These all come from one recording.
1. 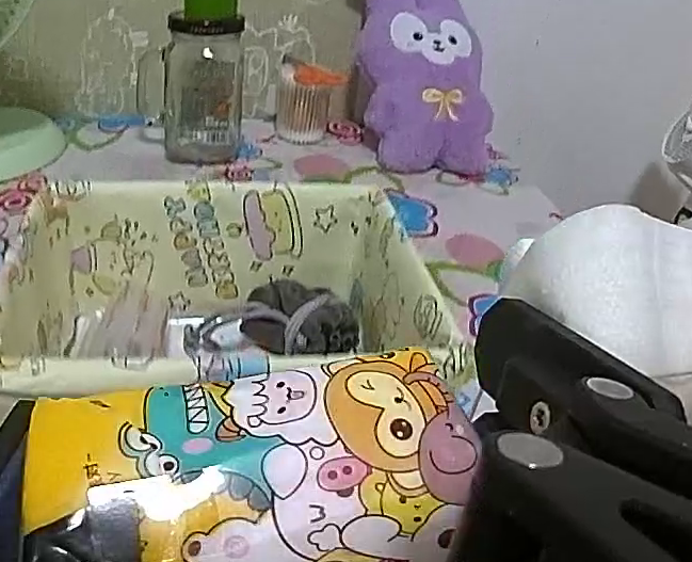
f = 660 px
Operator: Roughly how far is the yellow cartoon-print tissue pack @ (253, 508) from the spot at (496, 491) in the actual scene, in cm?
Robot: 4.2 cm
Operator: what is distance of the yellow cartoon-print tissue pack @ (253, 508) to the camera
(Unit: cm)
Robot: 9.1 cm
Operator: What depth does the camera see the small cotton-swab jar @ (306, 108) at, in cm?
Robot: 67.2 cm
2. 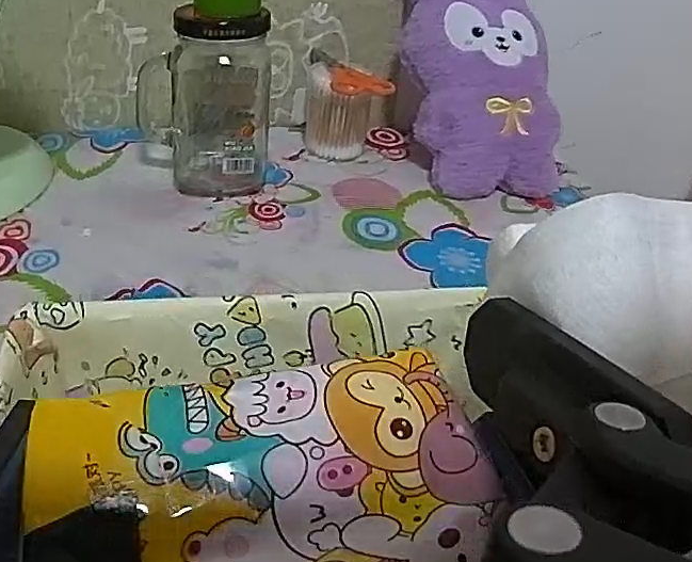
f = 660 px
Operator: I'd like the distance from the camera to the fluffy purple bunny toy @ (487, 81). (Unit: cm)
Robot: 52.1 cm
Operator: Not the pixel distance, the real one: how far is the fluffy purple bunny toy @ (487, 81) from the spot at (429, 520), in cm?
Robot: 48.4 cm
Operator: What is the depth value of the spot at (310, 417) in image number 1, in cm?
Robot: 10.2 cm
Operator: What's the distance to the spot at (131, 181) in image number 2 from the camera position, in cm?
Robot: 51.4 cm
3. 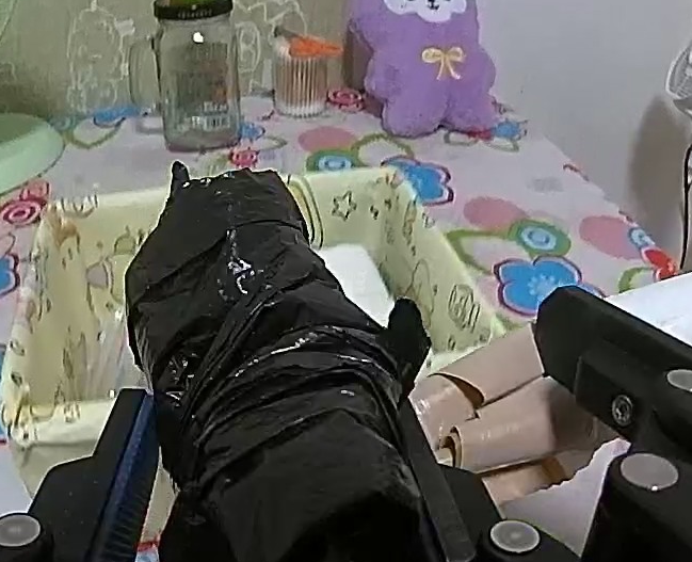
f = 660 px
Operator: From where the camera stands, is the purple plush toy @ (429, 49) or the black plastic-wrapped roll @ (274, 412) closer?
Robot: the black plastic-wrapped roll
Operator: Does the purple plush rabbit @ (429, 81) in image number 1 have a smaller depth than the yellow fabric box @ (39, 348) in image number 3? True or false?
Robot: false
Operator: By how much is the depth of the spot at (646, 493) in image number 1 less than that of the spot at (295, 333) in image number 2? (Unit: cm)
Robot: 19.8 cm
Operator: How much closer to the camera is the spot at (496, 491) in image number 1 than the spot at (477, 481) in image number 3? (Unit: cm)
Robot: 2.6 cm
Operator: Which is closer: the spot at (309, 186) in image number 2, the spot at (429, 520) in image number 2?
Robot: the spot at (429, 520) in image number 2
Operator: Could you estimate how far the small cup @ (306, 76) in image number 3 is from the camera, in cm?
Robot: 64.4 cm
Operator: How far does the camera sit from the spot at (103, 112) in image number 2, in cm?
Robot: 58.6 cm
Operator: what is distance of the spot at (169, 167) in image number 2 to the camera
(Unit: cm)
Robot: 53.9 cm
